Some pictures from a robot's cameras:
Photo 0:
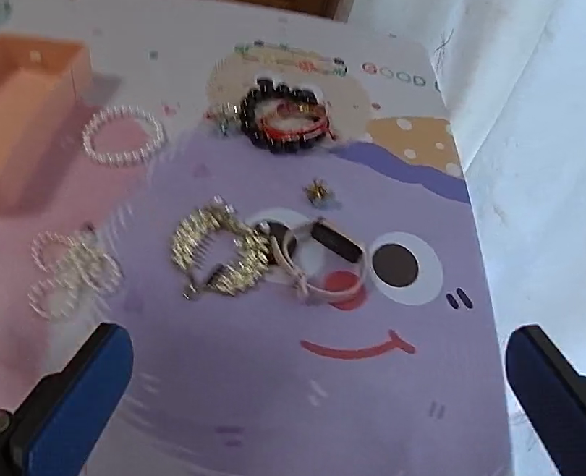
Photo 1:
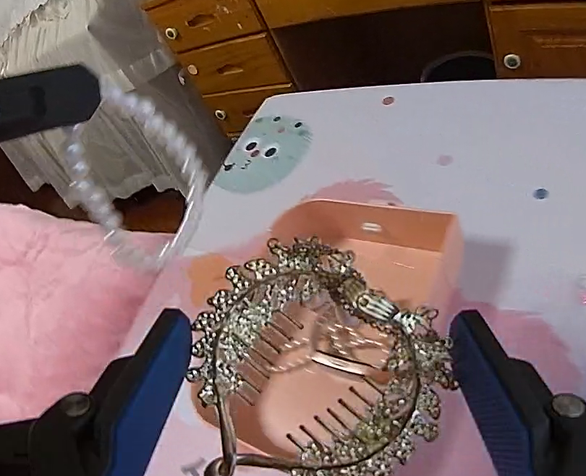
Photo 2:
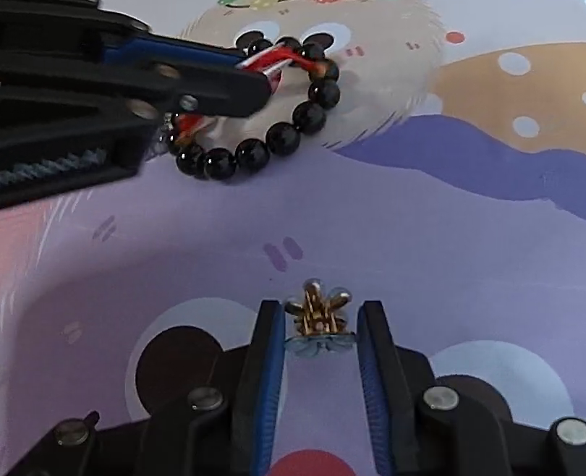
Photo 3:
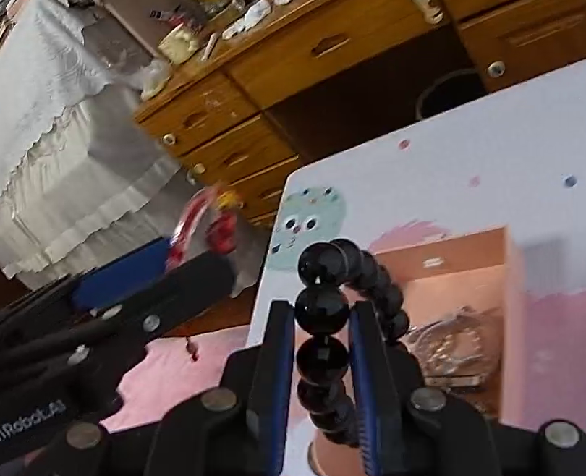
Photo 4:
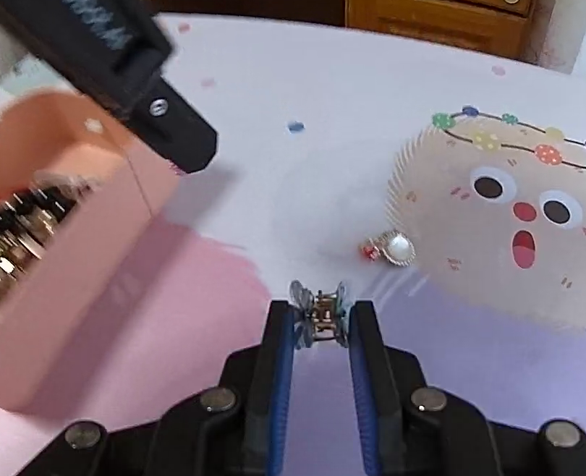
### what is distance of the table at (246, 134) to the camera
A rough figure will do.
Estimated at 282 mm.

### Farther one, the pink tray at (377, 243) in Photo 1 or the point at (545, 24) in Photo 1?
The farther one is the point at (545, 24) in Photo 1.

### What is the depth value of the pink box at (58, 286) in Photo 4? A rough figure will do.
The pink box at (58, 286) in Photo 4 sits about 186 mm away.

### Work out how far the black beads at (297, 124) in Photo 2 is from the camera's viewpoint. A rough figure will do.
About 191 mm.

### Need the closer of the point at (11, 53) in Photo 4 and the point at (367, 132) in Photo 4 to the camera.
Should be the point at (367, 132) in Photo 4.

